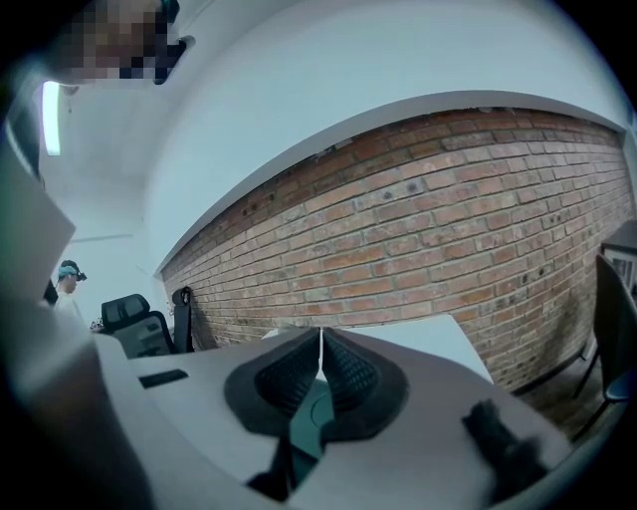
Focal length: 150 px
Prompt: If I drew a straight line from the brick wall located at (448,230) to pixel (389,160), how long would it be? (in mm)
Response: 305 millimeters

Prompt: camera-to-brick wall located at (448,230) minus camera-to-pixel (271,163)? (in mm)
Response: -77 millimeters

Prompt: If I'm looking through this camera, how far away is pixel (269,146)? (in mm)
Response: 452 millimeters

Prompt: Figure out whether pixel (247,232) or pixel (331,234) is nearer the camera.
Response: pixel (331,234)

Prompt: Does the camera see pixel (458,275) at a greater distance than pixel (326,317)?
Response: no

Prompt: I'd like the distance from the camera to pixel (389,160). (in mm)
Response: 443 millimeters

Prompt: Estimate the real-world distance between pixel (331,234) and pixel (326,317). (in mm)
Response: 343 millimeters

